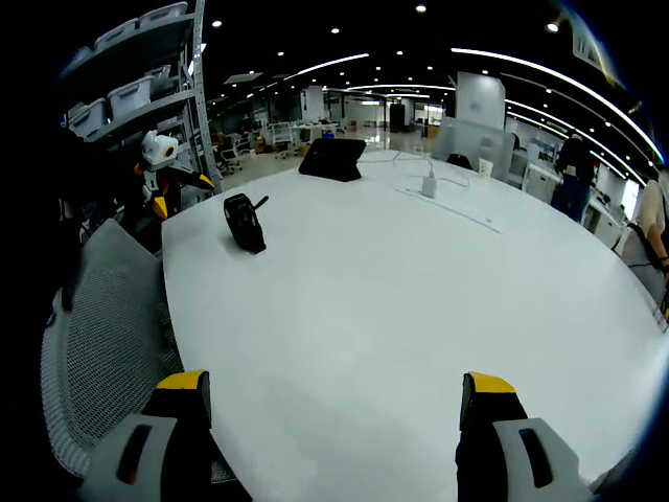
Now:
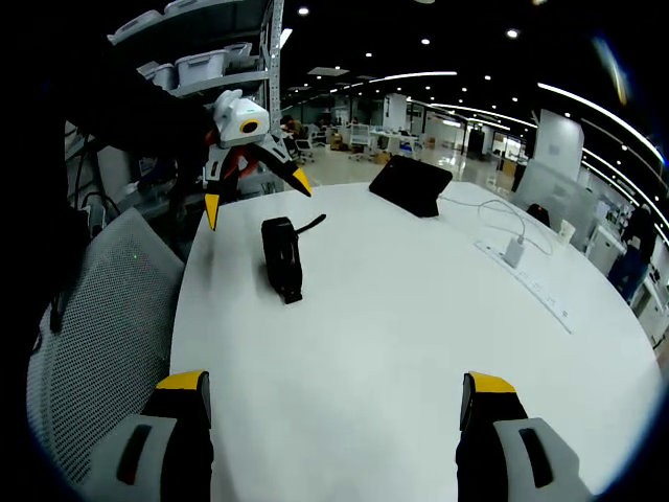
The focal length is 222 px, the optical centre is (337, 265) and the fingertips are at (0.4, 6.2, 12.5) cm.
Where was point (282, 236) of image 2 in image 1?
[244, 204]
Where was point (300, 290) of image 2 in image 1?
[263, 241]
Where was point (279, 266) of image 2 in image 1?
[244, 227]
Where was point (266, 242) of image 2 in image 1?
[231, 211]
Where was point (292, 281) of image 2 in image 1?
[255, 238]
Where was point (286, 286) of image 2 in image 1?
[252, 241]
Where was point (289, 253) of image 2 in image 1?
[250, 216]
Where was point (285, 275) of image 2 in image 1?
[249, 235]
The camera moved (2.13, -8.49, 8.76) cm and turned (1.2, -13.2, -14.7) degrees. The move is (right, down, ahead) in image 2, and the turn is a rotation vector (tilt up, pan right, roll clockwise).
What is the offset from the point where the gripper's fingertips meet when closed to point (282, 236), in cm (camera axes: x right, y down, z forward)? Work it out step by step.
In image 1: (244, 204)
Lens distortion: too large to triangulate
Estimated depth ≈ 27.6 cm
Right of the camera ≈ -7.0 cm
Down from the camera ≈ -3.7 cm
Offset = (right, down, depth) - fingertips = (-7.0, -3.7, 27.6) - (0.4, 6.2, 12.5) = (-7.4, -9.9, 15.1) cm
Between the fingers? no
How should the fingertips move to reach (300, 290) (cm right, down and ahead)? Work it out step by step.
In image 1: (263, 241)
Lens distortion: small
Corrected for the turn = (263, 241) rotated by (-1.2, 13.2, 14.7) degrees = (324, 236)
Disparity in y = 236 - 290 = -54 px
Pixels from centre = 236 - 265 = -29 px
Depth = (focal length × move down - pixels from centre × move ahead) / disparity = (222 × (-8.49) - (-29) × 8.76) / (-54) = (-1884.78 - (-254.04)) / (-54) = -1630.74 / (-54) = 30.2 cm
Right of the camera = (x - centre x) × depth / focal length = (300 - 337) × 30.2 / 222 = -5.0 cm
Down from the camera = (y - centre y) × depth / focal length = (290 - 265) × 30.2 / 222 = 3.4 cm
Offset = (right, down, depth) - fingertips = (-5.0, 3.4, 30.2) - (0.4, 6.2, 12.5) = (-5.4, -2.8, 17.7) cm
Between the fingers? no
